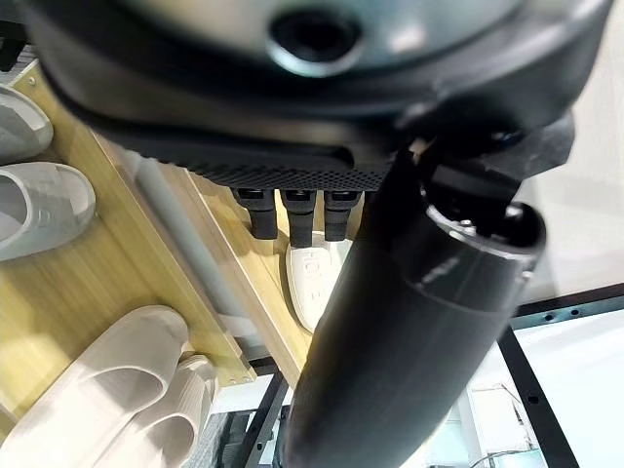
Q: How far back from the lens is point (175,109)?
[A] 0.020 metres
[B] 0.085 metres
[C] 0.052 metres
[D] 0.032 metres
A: [C]
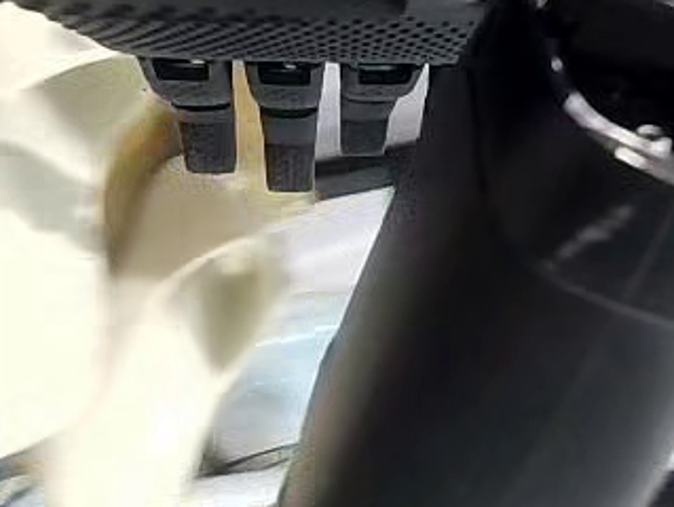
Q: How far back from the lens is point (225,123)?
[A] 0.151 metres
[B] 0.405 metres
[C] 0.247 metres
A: [A]
